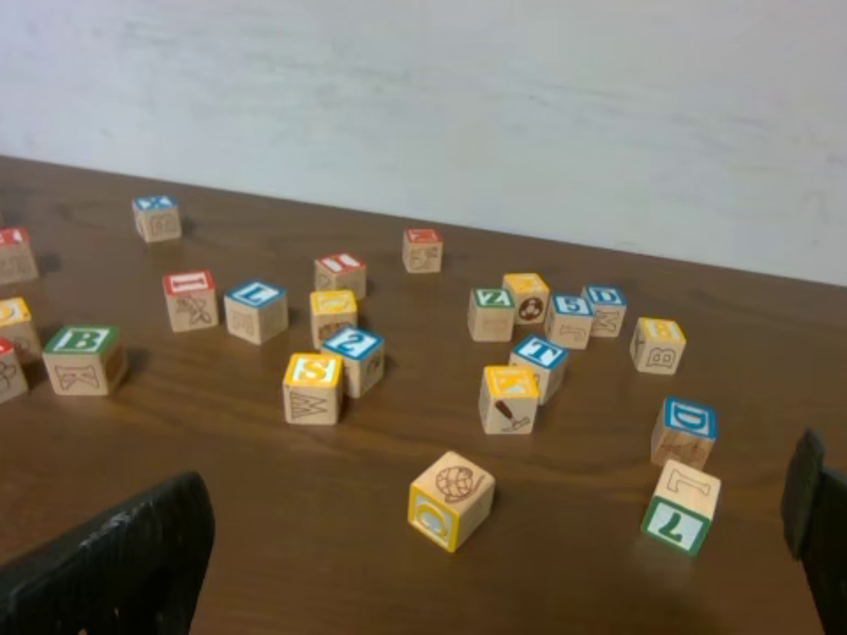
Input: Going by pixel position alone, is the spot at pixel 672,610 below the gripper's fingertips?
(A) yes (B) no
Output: (A) yes
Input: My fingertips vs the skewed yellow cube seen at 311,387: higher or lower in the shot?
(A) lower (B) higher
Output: (A) lower
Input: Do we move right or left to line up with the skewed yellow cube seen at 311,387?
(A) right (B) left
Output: (B) left
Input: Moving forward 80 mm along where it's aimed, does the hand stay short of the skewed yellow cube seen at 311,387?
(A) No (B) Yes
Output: (B) Yes
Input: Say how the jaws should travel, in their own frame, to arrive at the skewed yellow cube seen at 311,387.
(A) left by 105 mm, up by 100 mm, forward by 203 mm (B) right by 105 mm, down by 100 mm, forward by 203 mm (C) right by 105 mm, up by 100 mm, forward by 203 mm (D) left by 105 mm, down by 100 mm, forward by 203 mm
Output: (D) left by 105 mm, down by 100 mm, forward by 203 mm
